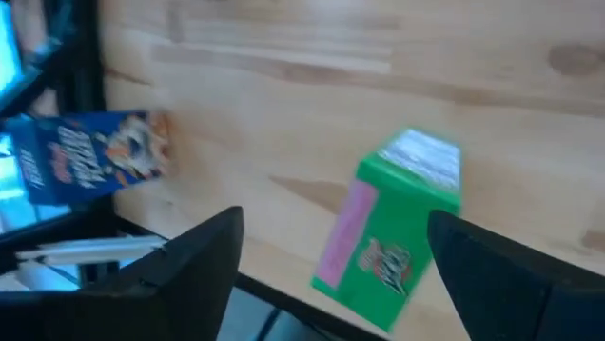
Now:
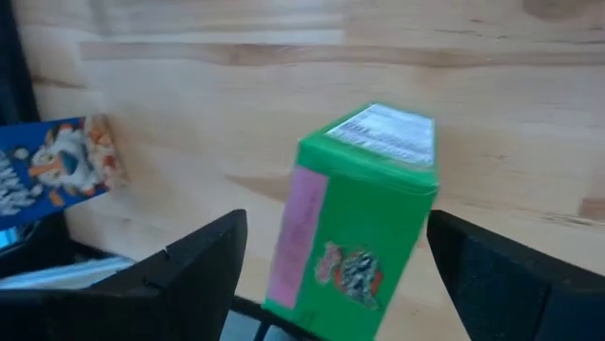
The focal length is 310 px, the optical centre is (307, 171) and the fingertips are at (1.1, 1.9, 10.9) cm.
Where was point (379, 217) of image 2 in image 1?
[414, 220]
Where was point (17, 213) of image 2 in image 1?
[91, 187]
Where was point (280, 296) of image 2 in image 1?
[326, 277]
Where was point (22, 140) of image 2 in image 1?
[101, 125]
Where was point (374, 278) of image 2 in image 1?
[403, 269]
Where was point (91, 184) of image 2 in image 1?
[148, 169]
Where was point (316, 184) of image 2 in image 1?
[369, 194]
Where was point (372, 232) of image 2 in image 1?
[407, 231]
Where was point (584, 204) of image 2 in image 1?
[587, 235]
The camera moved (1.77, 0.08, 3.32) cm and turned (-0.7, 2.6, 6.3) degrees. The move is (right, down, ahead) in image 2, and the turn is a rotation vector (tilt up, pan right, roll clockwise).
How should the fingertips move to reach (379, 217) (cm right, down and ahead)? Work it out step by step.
In image 1: (414, 220)
Lens distortion: small
Corrected for the turn = (414, 220) rotated by (0.7, -2.6, -6.3) degrees = (403, 204)
Parallax in x = 403 - 379 = 24 px
Pixels from centre = 403 - 307 = 96 px
Depth = (focal length * move right - pixels from centre * move ahead) / parallax = (310 * 1.77 - 96 * 3.32) / 24 = (548.7 - 318.72) / 24 = 229.98 / 24 = 9.6 cm
Right of the camera = (x - centre x) * depth / focal length = (379 - 307) * 9.6 / 310 = 2.2 cm
Down from the camera = (y - centre y) * depth / focal length = (217 - 171) * 9.6 / 310 = 1.4 cm
Offset = (right, down, depth) - fingertips = (2.2, 1.4, 9.6) - (1.1, 1.9, 10.9) = (1.1, -0.5, -1.3) cm
Would the fingertips close on that exact spot? yes
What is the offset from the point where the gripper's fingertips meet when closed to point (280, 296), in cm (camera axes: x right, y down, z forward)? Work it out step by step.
In image 1: (326, 277)
Lens distortion: small
Corrected for the turn = (326, 277) rotated by (0.7, -2.6, -6.3) degrees = (323, 271)
Parallax in x = 323 - 280 = 43 px
Pixels from centre = 323 - 307 = 16 px
Depth = (focal length * move right - pixels from centre * move ahead) / parallax = (310 * 1.77 - 16 * 3.32) / 43 = (548.7 - 53.12) / 43 = 495.58 / 43 = 11.5 cm
Right of the camera = (x - centre x) * depth / focal length = (280 - 307) * 11.5 / 310 = -1.0 cm
Down from the camera = (y - centre y) * depth / focal length = (296 - 171) * 11.5 / 310 = 4.6 cm
Offset = (right, down, depth) - fingertips = (-1.0, 4.6, 11.5) - (1.1, 1.9, 10.9) = (-2.1, 2.7, 0.6) cm
Would the fingertips close on that exact spot? no
